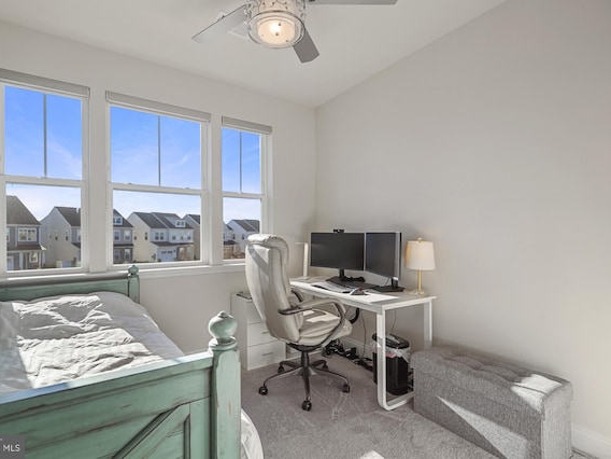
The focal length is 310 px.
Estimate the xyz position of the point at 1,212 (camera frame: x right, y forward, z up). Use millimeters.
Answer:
(-2219, 2215, 122)

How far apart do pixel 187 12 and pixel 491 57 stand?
210 centimetres

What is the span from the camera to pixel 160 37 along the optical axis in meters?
2.39

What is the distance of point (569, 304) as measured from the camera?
185 cm

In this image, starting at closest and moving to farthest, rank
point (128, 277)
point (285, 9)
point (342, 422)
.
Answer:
point (285, 9), point (342, 422), point (128, 277)

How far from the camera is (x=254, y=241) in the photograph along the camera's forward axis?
7.39 feet

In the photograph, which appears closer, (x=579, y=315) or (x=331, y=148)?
(x=579, y=315)

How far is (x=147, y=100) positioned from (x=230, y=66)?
31.3 inches

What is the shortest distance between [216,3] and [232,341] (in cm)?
217

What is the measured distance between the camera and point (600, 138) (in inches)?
68.9

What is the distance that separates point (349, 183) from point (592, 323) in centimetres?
218

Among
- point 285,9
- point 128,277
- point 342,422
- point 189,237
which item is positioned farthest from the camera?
point 189,237

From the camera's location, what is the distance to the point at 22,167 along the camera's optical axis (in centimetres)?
231

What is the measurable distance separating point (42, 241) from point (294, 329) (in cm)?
206

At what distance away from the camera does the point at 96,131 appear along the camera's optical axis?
99.2 inches

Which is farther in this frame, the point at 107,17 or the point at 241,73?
the point at 241,73

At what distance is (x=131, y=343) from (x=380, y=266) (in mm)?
1908

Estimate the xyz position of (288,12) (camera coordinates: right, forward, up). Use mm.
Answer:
(-85, 1566, 1082)

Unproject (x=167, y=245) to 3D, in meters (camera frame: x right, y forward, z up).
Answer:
(-1.31, 2.93, -0.15)

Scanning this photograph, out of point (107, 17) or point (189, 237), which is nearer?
point (107, 17)

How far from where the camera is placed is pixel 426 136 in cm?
262

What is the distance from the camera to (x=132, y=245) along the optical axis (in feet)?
9.03

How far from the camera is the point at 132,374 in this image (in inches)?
30.0
